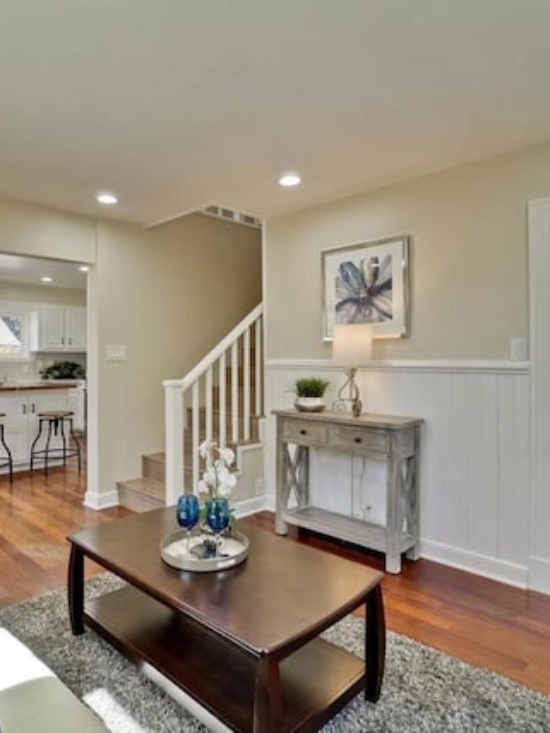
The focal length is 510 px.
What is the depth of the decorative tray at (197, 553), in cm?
192.5
